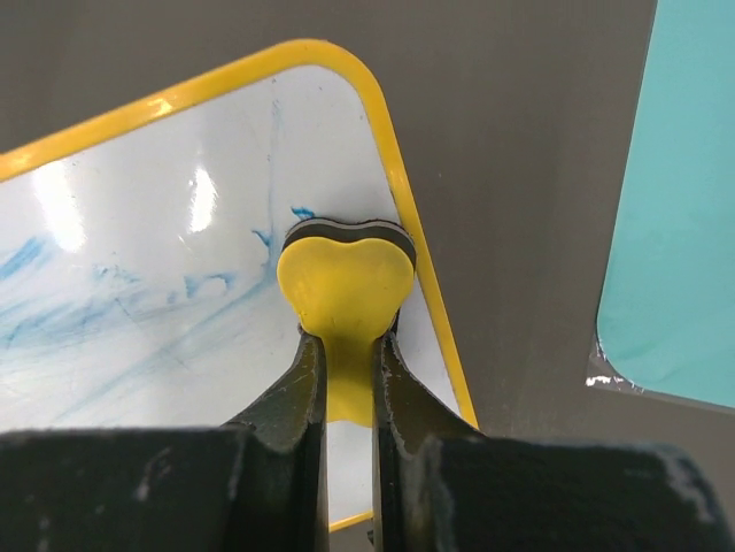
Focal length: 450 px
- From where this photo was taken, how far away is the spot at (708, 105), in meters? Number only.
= 0.243
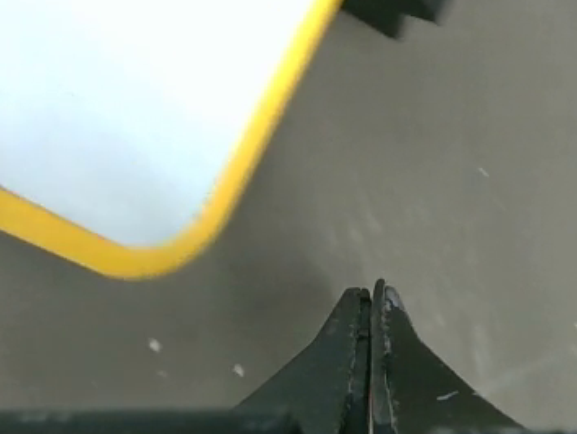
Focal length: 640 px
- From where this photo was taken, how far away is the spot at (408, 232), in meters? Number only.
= 0.172
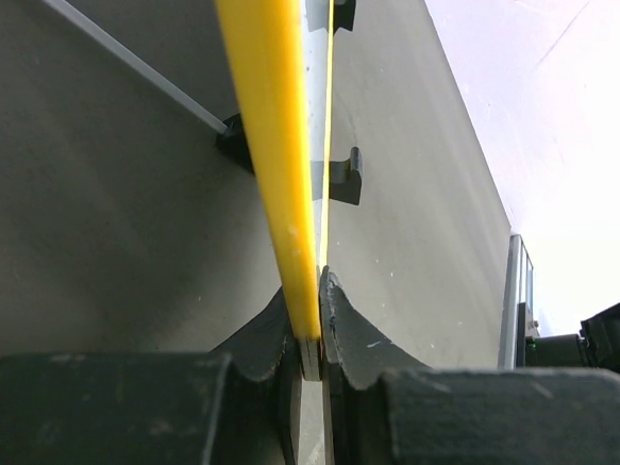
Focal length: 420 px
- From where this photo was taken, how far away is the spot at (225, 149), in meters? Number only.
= 0.181
